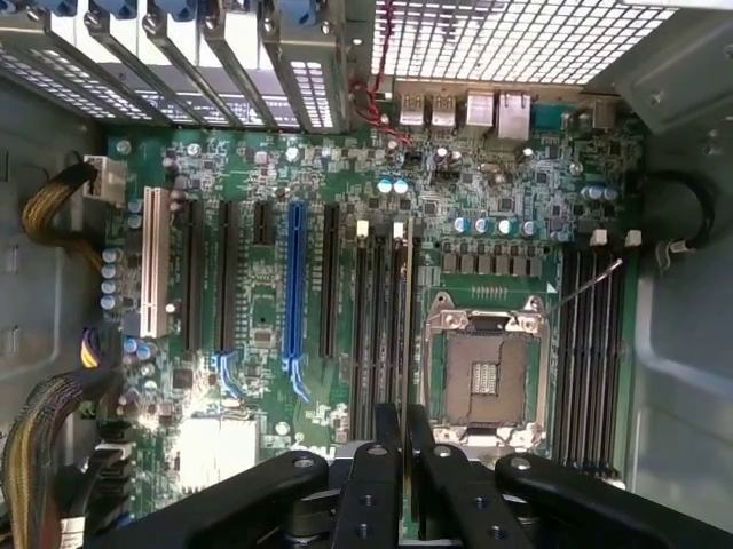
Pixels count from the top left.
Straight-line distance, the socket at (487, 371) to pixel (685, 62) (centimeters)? The distance from the socket at (487, 371) to pixel (685, 62) is 17.9cm.
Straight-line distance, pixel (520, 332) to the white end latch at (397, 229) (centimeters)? The distance from pixel (520, 332) to the white end latch at (397, 229) is 9.8cm.
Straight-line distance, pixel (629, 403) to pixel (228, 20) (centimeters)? The distance from pixel (629, 403) to pixel (228, 20) is 29.1cm.
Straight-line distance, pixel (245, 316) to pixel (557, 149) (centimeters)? The distance from pixel (245, 316) to pixel (557, 149) is 21.2cm.
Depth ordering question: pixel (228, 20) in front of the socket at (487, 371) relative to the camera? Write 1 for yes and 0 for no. 1
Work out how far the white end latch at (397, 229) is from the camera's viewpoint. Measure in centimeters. The z-distance from the camera to the white end latch at (397, 229) is 25.1cm.
